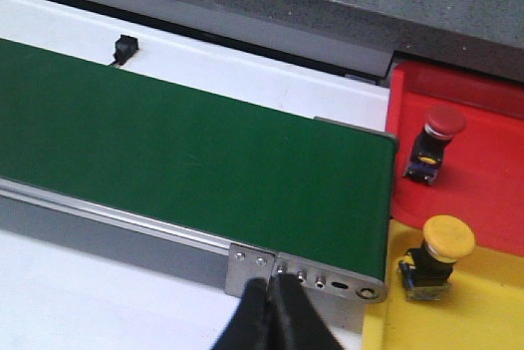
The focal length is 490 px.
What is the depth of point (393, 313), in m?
0.40
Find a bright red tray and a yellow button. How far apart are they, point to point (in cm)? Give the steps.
Bright red tray: pixel (514, 177), depth ~ 51.8 cm
Yellow button: pixel (449, 239), depth ~ 35.8 cm
Gap in the image plane ~ 13.4 cm
Depth gap = 51.8 - 35.8 = 16.0 cm
Distance = sqrt(gap in the image plane**2 + depth gap**2) = sqrt(13.4**2 + 16.0**2) = 20.9 cm
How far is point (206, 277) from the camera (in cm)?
40.2
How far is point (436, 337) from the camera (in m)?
0.39
